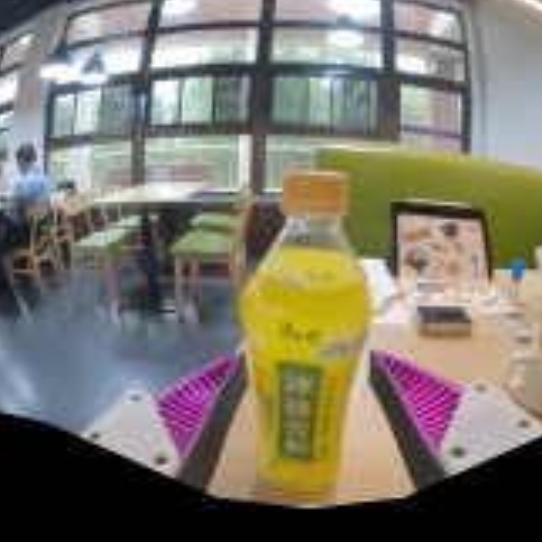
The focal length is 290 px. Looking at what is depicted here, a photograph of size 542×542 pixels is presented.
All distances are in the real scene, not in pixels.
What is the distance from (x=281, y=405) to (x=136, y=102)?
3504 mm

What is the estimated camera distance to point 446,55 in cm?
223.6

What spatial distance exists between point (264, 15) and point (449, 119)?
96.39 inches

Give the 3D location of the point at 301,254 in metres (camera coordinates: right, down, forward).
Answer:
(0.013, -0.007, 0.131)

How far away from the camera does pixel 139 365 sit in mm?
1507

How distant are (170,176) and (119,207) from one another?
1.515 meters

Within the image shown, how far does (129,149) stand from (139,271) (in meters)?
1.420

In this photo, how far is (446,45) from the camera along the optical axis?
2.148 meters

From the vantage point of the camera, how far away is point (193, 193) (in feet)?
6.699

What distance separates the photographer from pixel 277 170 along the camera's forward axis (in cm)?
307.2

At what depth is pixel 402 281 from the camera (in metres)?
0.564

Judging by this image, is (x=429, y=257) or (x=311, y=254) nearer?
(x=311, y=254)

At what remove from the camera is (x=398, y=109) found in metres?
2.595

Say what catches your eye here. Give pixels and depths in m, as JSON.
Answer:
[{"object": "green bench", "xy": [472, 196], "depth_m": 1.024}, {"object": "small standing card", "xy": [442, 247], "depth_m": 0.578}]

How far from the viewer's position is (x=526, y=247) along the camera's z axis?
1004mm

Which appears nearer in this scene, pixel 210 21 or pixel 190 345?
pixel 190 345

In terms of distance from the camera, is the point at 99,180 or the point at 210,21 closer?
the point at 210,21

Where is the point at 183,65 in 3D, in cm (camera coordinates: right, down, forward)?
(-106.5, -220.3, 255.8)
